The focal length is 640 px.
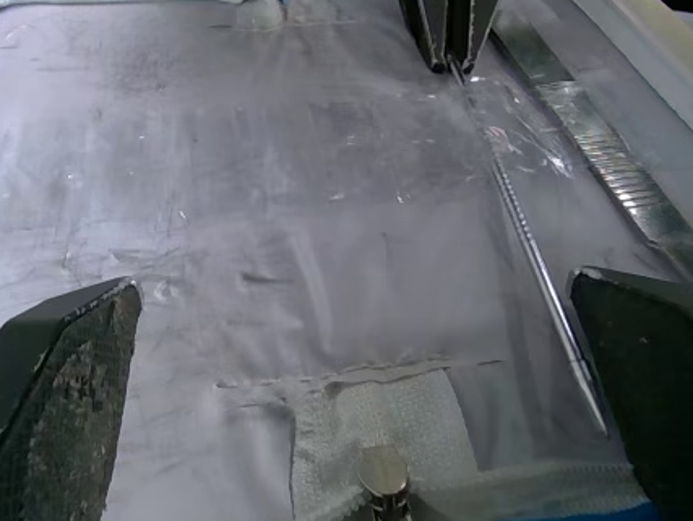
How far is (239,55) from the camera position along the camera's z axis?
0.520ft

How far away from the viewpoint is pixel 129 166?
0.431ft

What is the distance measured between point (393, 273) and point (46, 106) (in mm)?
93

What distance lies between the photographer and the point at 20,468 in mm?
59

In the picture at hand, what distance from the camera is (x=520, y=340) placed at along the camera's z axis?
106 mm

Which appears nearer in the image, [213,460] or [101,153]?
[213,460]

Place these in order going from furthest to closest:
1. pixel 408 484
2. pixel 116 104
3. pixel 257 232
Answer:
pixel 116 104 → pixel 257 232 → pixel 408 484

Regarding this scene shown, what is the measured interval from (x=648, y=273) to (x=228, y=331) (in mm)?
74

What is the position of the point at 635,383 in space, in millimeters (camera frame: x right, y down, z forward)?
(36, 15, 83)

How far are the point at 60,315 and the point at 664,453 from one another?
7.2 centimetres

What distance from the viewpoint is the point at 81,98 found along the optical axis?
14.7 cm

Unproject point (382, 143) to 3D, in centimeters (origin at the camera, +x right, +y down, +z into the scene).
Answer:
(0.7, -2.5, 13.6)

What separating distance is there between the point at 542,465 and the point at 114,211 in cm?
8.8

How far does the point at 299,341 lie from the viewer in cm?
10.6

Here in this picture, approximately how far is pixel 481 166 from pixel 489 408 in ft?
0.174

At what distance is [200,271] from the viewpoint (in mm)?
114

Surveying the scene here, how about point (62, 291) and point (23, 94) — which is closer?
point (62, 291)

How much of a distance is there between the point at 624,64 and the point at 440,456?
11.0 centimetres

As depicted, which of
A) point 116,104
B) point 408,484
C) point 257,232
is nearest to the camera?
point 408,484

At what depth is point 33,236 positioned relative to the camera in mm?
119

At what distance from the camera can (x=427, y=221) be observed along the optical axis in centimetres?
12.2

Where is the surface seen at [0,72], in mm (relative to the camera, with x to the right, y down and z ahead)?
(-88, -48, 154)

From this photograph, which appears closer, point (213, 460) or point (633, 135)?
point (213, 460)
